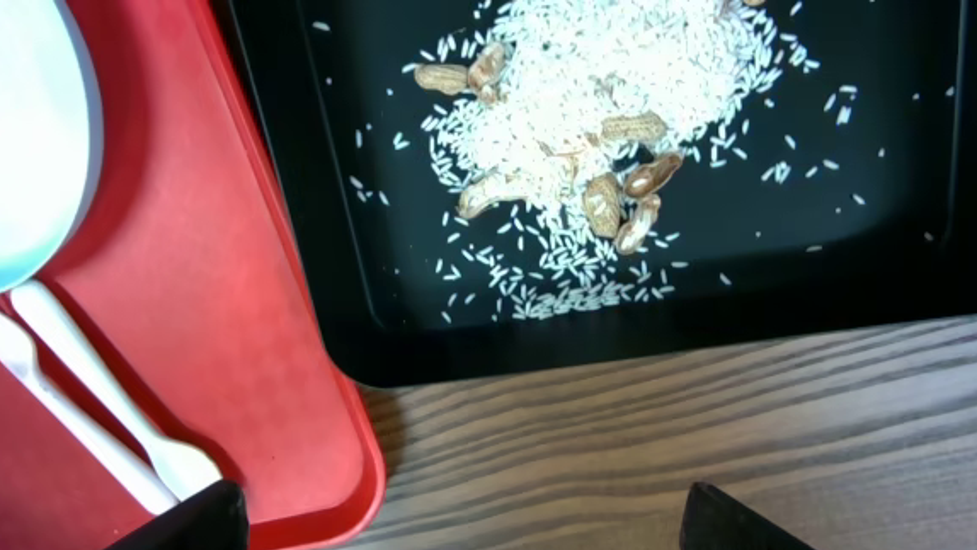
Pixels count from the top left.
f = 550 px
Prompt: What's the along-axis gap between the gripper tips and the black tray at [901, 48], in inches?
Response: Still 6.1 inches.

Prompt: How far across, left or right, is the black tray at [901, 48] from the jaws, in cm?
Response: Should be 16.3 centimetres right.

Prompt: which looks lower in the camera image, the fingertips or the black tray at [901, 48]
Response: The fingertips are lower in the camera image.

